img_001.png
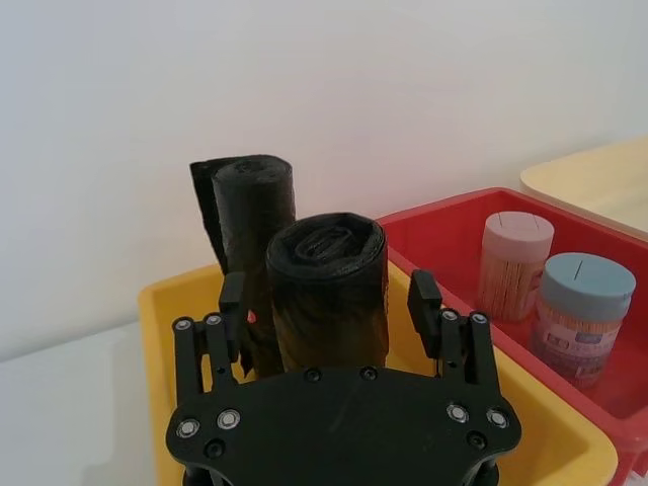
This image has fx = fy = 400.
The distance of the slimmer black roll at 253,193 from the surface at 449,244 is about 26.1 centimetres.
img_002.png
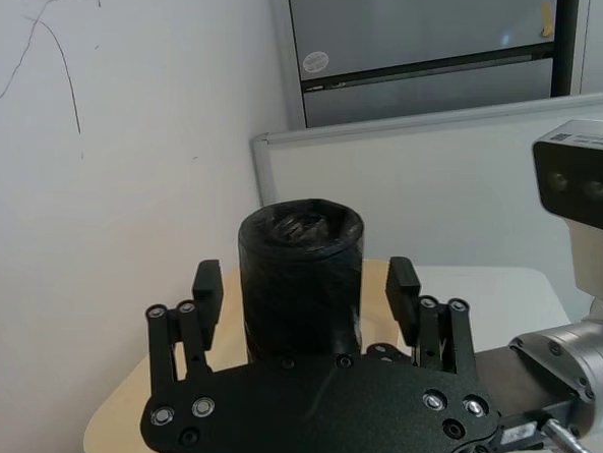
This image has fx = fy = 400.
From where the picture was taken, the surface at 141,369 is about 40.2 centimetres away.
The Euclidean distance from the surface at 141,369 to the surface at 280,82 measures 83.0 centimetres.
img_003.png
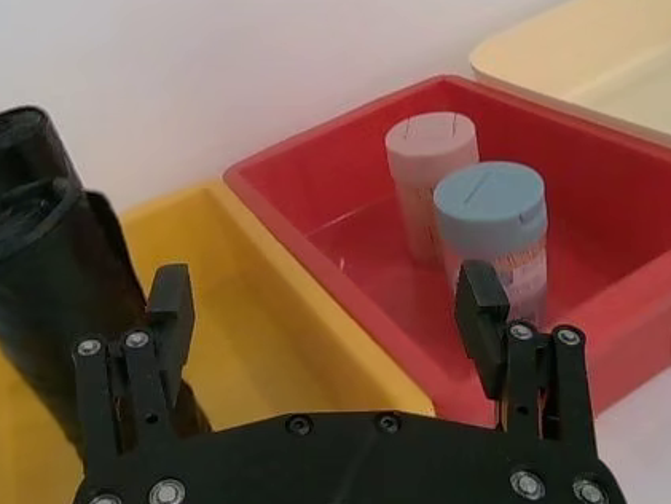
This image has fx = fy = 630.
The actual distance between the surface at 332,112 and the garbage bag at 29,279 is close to 35.7 centimetres.
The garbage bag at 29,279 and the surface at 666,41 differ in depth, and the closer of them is the garbage bag at 29,279.
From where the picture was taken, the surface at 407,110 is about 43.5 centimetres away.
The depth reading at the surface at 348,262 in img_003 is 40.2 centimetres.
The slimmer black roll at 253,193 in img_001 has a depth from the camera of 20.7 centimetres.
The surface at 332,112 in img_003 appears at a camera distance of 50.2 centimetres.
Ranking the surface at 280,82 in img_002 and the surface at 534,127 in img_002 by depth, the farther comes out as the surface at 280,82 in img_002.
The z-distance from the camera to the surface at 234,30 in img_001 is 31.8 centimetres.
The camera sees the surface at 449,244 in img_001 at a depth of 40.8 centimetres.
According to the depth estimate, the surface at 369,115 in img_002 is 112.4 centimetres from the camera.
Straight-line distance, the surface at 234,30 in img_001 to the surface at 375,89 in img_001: 14.5 centimetres.
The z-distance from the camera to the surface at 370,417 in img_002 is 9.7 centimetres.
